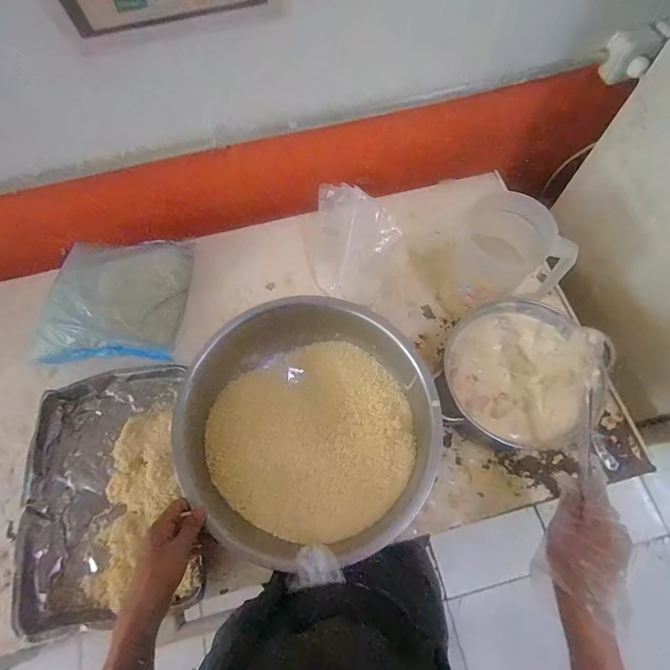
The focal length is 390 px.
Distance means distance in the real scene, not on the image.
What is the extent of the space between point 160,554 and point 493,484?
511 millimetres

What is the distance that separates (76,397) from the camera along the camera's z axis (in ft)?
2.354

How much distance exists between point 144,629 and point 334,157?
892 millimetres

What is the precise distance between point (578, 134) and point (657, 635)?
5.178 ft

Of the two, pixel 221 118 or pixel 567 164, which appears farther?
pixel 567 164

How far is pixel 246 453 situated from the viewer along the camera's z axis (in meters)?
0.629

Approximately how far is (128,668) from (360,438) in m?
0.389

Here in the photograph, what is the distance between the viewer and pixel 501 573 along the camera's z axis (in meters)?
1.273

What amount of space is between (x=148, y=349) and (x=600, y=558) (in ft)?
2.431

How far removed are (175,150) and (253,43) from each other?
9.70 inches

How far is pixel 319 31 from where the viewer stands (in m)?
0.628

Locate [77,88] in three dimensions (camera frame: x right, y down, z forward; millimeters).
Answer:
(-486, -464, 736)

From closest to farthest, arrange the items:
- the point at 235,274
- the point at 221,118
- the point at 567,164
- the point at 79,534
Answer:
the point at 79,534 < the point at 221,118 < the point at 235,274 < the point at 567,164

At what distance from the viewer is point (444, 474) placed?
0.660m

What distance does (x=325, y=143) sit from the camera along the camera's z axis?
86.8 cm

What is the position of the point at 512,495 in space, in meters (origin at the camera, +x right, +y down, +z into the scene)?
(0.294, 0.266, 0.648)

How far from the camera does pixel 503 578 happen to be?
4.142 ft

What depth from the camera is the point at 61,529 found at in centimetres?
64.2

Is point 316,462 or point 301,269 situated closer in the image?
point 316,462

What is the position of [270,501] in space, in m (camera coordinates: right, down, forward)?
(-0.099, 0.255, 0.599)

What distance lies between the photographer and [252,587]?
622 millimetres

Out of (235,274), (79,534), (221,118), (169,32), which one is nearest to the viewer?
(169,32)

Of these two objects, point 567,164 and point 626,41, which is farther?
point 567,164
